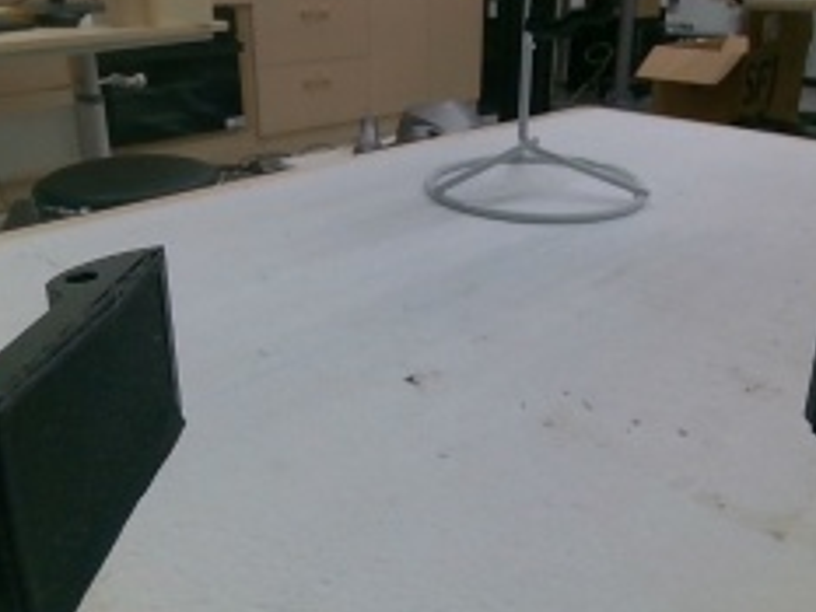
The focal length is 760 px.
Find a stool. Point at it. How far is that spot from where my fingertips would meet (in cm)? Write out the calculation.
Where the fingertips would meet: at (486, 293), depth ≈ 11.2 cm
Stool: at (120, 180), depth ≈ 127.8 cm
Forward = object depth − fingertip depth = 127.8 − 11.2 = 116.6 cm
Right of the fingertips ≈ -50.6 cm
Down from the fingertips ≈ -12.2 cm
Distance = √(forward² + right² + down²) = √(116.6² + (-50.6)² + (-12.2)²) = 127.7 cm
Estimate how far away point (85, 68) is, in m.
1.84
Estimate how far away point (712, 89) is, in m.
2.23
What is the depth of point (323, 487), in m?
0.20
